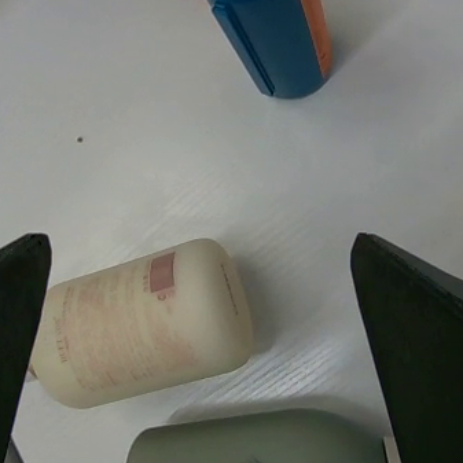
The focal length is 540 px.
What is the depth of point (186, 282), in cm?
28.2
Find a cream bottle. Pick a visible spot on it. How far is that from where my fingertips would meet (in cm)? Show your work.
Where the fingertips would meet: at (198, 247), depth: about 14.9 cm
Cream bottle: at (158, 322), depth: about 27.9 cm
Ahead = object depth - fingertip depth = 27.9 - 14.9 = 13.0 cm
Right of the fingertips: about -2.2 cm
Down from the fingertips: about 5.6 cm
Distance = sqrt(ahead^2 + right^2 + down^2) = sqrt(13.0^2 + (-2.2)^2 + 5.6^2) = 14.3 cm
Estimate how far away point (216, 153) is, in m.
0.374
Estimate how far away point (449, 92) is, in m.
0.334
